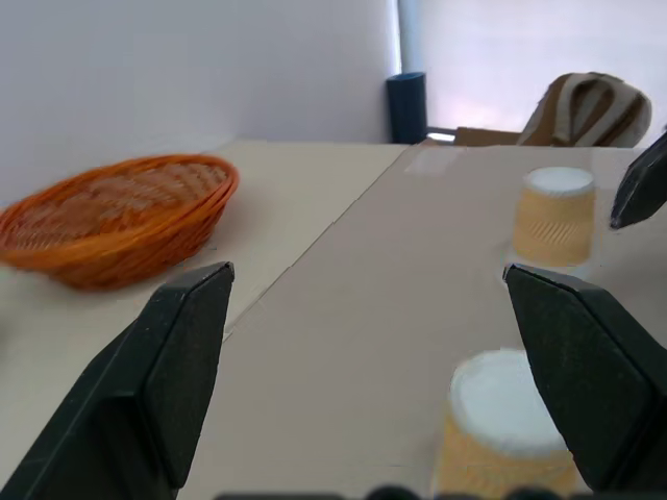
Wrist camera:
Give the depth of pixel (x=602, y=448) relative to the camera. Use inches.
2.7 in
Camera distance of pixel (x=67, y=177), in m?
0.579 m
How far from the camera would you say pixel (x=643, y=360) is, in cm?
6.2 cm
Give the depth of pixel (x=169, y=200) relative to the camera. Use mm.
569 mm
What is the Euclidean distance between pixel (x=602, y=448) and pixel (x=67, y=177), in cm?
67.9 cm
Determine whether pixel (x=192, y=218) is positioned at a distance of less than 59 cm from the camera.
yes
